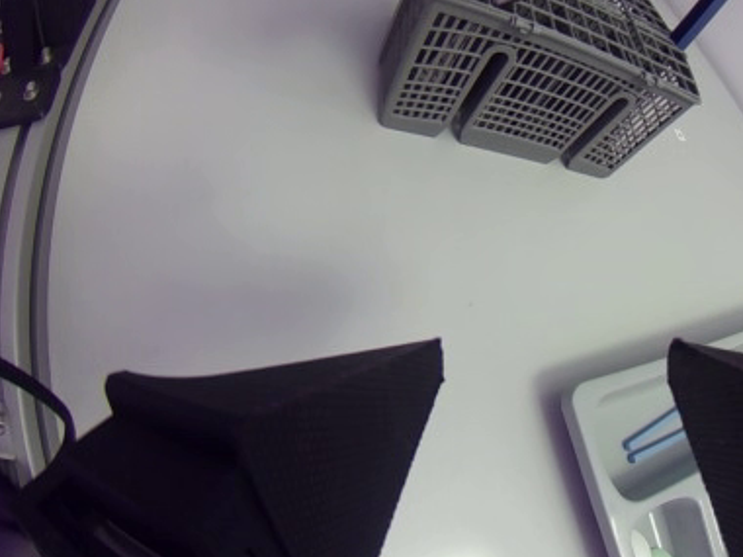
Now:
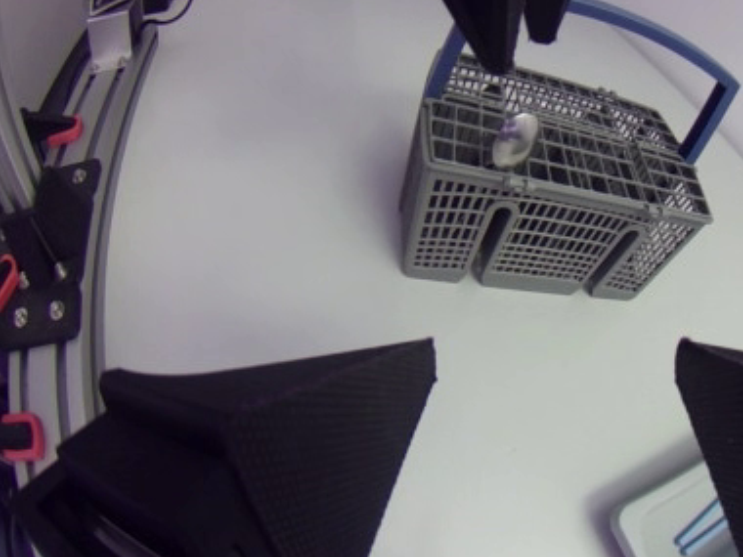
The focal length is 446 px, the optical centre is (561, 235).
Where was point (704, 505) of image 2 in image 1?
[662, 411]
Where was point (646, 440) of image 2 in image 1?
[607, 328]
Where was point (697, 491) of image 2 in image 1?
[655, 393]
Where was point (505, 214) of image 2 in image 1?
[501, 60]
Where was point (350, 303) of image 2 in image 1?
[323, 135]
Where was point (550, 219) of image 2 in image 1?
[545, 73]
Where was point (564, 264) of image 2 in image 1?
[547, 127]
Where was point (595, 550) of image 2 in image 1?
[540, 434]
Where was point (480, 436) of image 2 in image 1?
[434, 286]
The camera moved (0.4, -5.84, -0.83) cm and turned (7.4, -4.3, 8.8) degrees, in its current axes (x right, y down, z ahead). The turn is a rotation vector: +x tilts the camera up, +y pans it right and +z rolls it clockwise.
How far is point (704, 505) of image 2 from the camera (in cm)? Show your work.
In image 1: (662, 411)
Lens distortion: too large to triangulate
Depth ~ 29.4 cm
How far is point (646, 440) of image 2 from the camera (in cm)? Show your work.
In image 1: (607, 328)
Lens distortion: too large to triangulate
Depth ~ 31.8 cm
